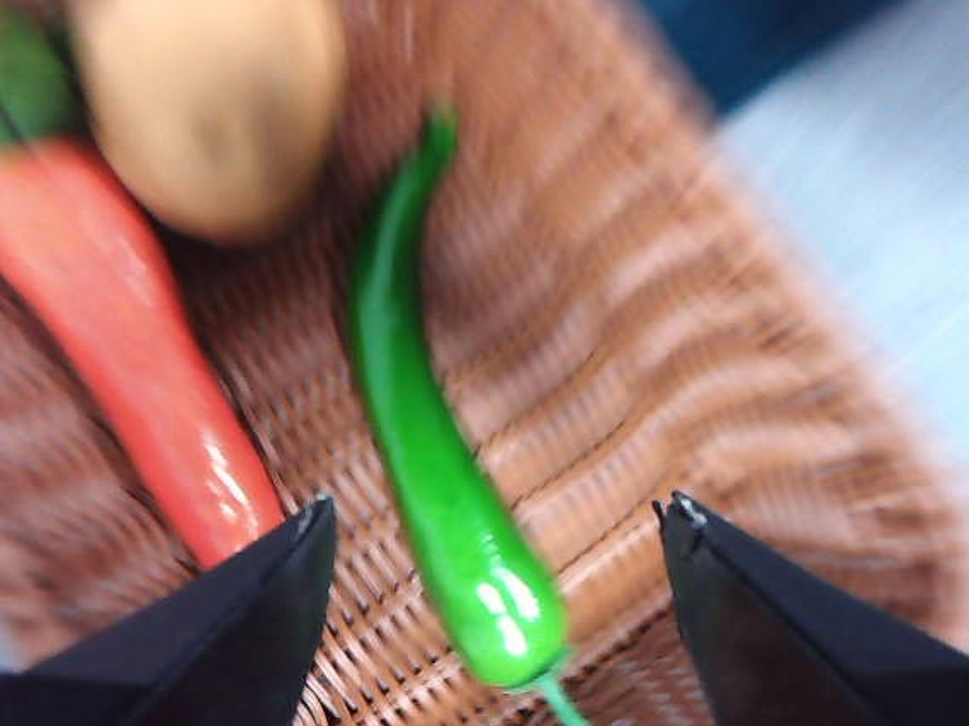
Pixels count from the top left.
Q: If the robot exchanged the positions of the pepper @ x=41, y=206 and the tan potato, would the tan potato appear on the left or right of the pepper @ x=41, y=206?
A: left
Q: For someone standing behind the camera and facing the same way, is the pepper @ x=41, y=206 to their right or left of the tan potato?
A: left
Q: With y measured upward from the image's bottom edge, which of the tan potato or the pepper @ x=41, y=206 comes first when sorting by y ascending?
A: the pepper
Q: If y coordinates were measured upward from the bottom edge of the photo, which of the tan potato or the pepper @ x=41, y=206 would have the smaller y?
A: the pepper
